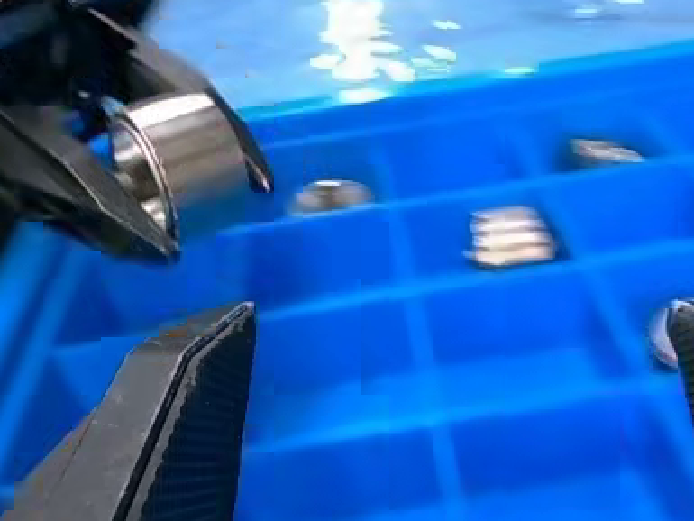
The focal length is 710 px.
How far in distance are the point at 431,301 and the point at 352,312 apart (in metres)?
0.024

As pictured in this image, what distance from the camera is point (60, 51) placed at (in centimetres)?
20.0

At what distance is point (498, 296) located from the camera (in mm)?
214

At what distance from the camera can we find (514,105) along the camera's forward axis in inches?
10.81

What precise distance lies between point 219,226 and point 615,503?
0.402 feet

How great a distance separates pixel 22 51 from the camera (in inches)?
7.51

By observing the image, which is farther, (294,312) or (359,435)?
(294,312)

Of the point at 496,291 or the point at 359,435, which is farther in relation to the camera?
the point at 496,291

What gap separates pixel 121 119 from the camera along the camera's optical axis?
0.542 feet

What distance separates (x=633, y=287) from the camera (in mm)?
216

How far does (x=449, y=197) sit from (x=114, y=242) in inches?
4.84

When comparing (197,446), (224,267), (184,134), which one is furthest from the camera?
(224,267)

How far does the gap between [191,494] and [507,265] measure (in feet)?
0.566

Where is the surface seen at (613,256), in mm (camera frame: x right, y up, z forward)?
(81, 1, 213)

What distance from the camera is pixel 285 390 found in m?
0.220

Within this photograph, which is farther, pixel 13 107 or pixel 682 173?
pixel 682 173

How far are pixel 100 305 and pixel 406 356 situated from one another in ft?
0.344

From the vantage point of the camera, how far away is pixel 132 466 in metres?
0.066

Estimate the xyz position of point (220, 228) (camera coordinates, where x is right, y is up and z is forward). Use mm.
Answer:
(-31, 8, 175)

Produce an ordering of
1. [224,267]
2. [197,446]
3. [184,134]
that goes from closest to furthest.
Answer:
[197,446] < [184,134] < [224,267]

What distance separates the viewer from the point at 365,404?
0.706 ft

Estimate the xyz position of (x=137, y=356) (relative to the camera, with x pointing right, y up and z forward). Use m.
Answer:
(-0.023, -0.011, 0.081)

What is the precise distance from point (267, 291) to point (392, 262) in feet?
0.147
